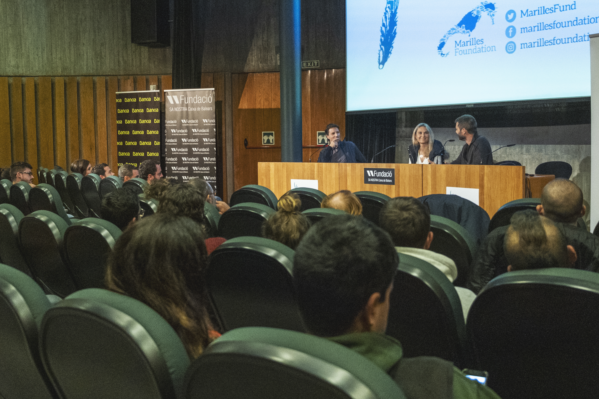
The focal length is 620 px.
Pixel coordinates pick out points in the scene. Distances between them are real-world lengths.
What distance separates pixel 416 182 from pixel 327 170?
3.32 ft

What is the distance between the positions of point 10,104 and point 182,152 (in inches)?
149

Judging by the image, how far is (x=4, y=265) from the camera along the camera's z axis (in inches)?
56.3

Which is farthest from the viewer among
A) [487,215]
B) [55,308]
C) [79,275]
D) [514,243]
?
[487,215]

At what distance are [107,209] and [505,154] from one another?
6.55 metres

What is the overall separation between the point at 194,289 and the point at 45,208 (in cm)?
407

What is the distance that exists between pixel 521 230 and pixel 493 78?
5.56m

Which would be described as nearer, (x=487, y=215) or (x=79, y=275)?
(x=79, y=275)

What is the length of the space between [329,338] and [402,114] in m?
8.85

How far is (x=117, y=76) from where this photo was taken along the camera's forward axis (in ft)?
37.9

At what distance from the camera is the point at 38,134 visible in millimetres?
11407

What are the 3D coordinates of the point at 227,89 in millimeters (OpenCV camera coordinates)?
(-1307, -2006, 11155)

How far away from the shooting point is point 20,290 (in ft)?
4.37

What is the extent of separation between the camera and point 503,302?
55.8 inches

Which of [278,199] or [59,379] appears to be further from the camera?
[278,199]

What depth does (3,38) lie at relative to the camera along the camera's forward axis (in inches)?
434

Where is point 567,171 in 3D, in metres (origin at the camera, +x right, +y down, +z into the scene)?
(2.97, -0.31, 6.95)

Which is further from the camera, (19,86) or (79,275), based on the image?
(19,86)

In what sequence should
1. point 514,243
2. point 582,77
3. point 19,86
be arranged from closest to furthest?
point 514,243, point 582,77, point 19,86

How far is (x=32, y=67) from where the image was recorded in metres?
11.2

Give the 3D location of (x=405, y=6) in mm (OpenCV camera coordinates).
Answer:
(1321, -2418, 7713)

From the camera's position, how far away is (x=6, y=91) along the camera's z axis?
11078 mm

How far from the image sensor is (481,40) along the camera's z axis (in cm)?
700
